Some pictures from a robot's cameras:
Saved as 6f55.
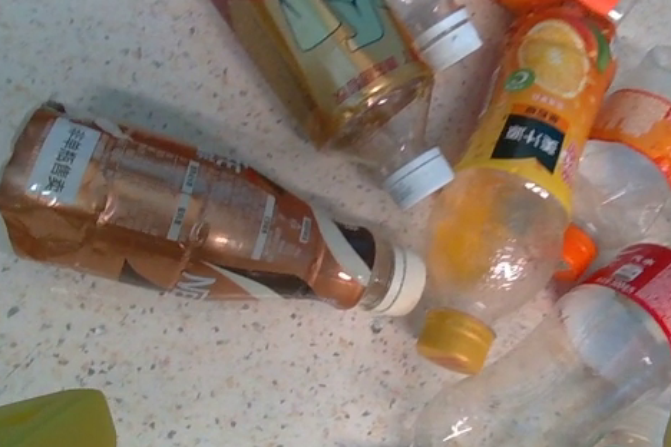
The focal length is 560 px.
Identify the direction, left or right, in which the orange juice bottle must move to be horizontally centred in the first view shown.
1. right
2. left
2
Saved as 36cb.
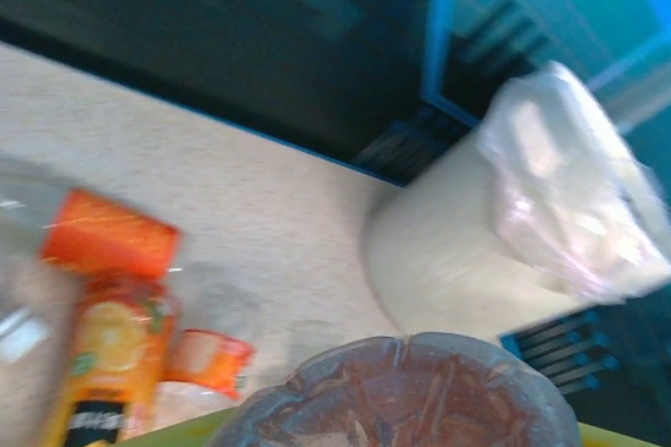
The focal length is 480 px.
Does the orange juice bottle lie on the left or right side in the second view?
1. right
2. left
2
